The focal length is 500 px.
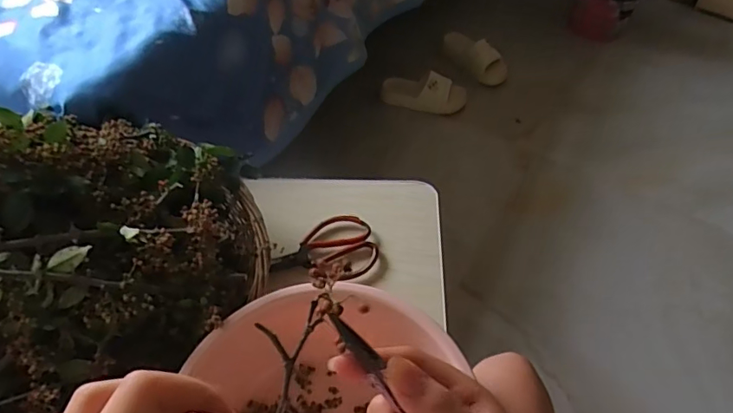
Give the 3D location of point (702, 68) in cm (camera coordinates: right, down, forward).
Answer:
(108.8, -44.5, 161.9)

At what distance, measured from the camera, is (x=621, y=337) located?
3.737 ft

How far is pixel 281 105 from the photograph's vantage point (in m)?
1.07

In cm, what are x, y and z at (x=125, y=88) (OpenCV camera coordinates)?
(-36.1, -17.6, 74.7)

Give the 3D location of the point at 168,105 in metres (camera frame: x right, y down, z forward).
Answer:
(-0.328, -0.167, 0.829)

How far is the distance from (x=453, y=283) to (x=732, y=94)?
1157mm

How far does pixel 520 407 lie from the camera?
539mm

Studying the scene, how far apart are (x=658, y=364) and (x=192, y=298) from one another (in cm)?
102.7

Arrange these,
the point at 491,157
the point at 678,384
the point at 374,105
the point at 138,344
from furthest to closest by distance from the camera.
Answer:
the point at 374,105 > the point at 491,157 > the point at 678,384 > the point at 138,344

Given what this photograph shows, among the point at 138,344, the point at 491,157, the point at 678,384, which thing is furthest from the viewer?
the point at 491,157

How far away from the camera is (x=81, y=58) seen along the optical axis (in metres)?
0.77

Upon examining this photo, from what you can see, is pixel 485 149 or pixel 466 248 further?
pixel 485 149

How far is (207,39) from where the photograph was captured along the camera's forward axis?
2.823 feet

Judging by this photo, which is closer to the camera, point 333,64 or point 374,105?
point 333,64

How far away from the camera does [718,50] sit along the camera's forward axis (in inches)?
62.80

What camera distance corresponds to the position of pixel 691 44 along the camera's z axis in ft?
5.36

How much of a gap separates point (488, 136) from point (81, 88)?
3.323 feet

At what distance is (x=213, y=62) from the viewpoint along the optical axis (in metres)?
0.88

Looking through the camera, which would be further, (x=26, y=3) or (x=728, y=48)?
(x=728, y=48)

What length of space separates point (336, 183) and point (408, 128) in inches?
28.05

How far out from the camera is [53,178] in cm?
54.0

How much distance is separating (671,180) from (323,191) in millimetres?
1156

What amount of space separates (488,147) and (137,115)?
908 millimetres
